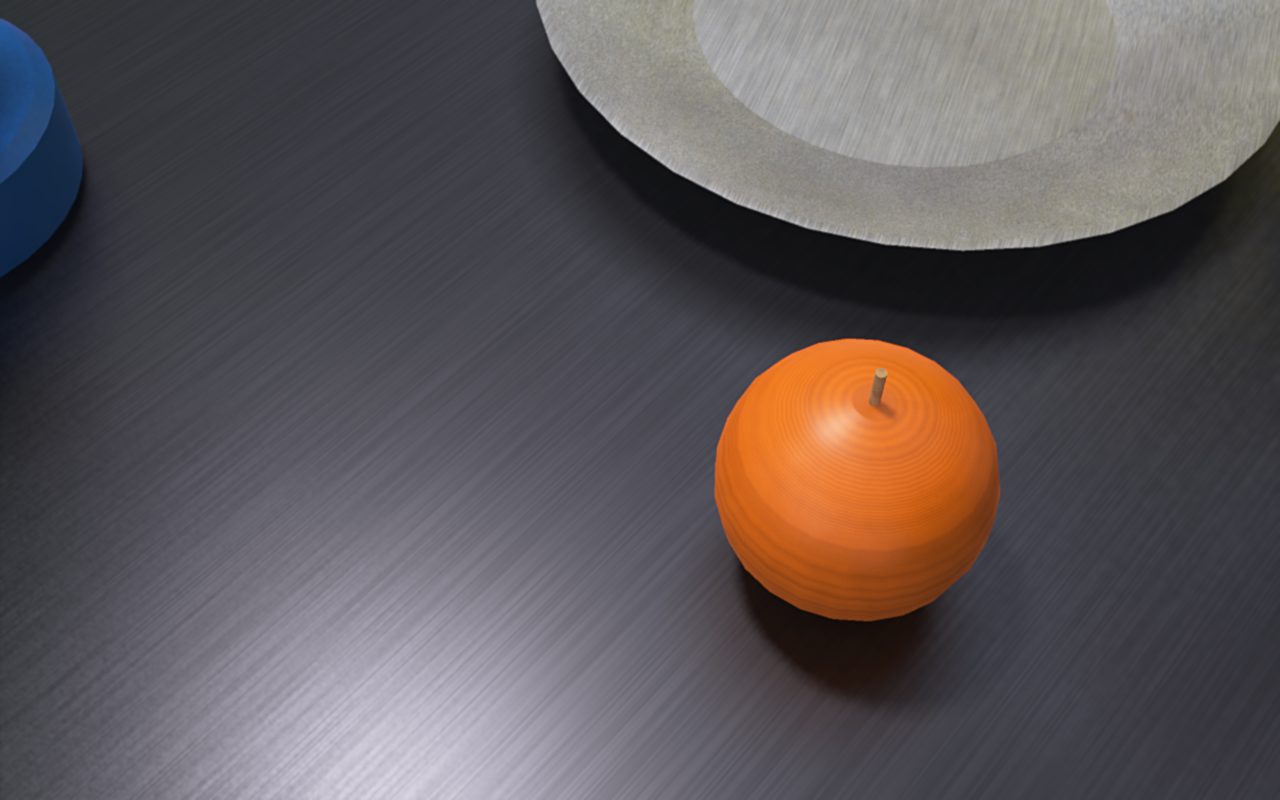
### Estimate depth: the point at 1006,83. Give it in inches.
Around 17.9 inches.

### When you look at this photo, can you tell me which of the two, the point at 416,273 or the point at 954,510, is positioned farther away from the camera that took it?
The point at 416,273.

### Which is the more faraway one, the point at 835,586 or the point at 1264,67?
The point at 1264,67.

